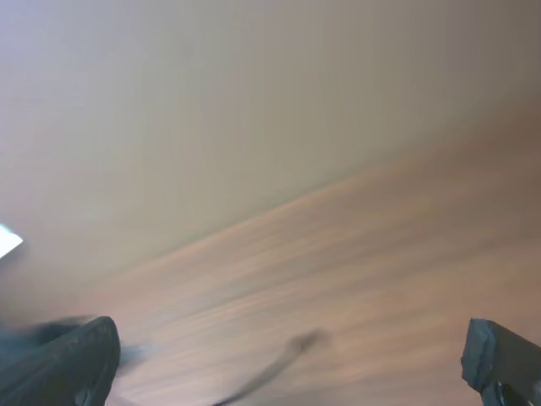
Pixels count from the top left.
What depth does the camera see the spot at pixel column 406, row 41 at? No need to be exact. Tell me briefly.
The spot at pixel column 406, row 41 appears at a camera distance of 0.52 m.

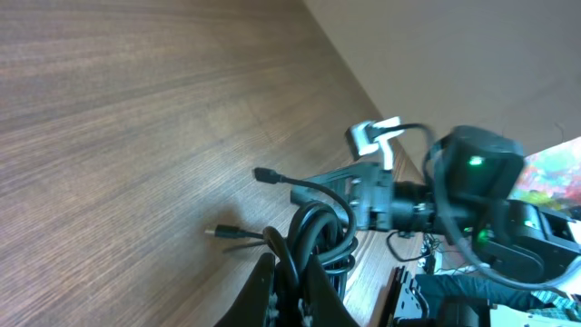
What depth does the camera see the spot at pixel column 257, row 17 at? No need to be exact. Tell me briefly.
The spot at pixel column 257, row 17 appears at a camera distance of 0.65 m.

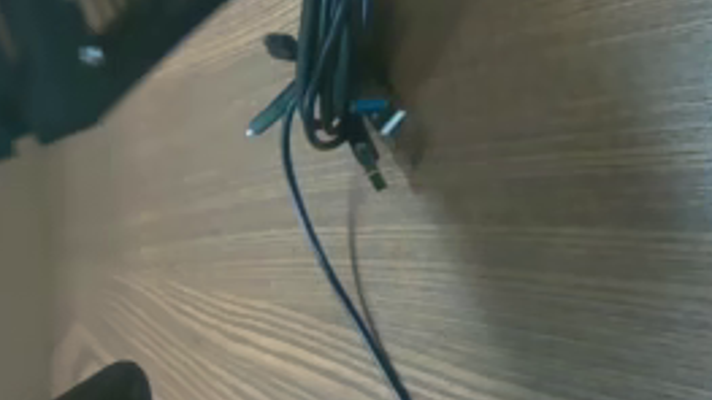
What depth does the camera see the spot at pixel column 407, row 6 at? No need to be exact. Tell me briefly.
The spot at pixel column 407, row 6 appears at a camera distance of 0.30 m.

